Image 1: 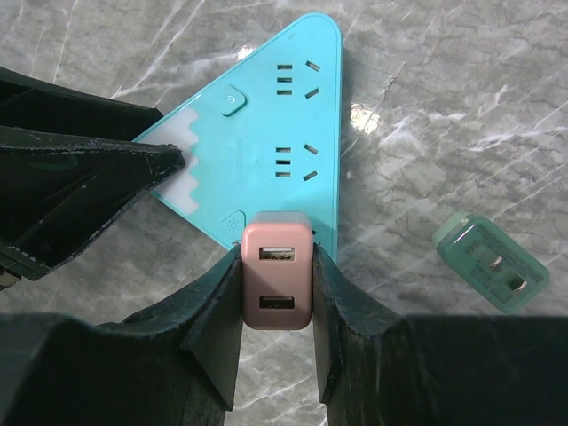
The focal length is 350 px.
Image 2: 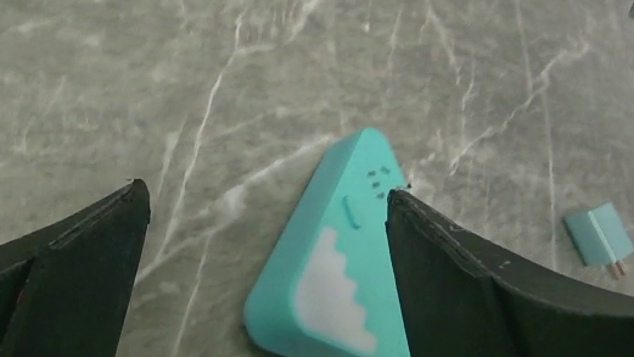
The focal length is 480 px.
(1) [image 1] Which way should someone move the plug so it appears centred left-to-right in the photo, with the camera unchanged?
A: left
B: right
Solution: A
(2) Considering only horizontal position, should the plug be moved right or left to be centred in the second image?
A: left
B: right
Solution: A
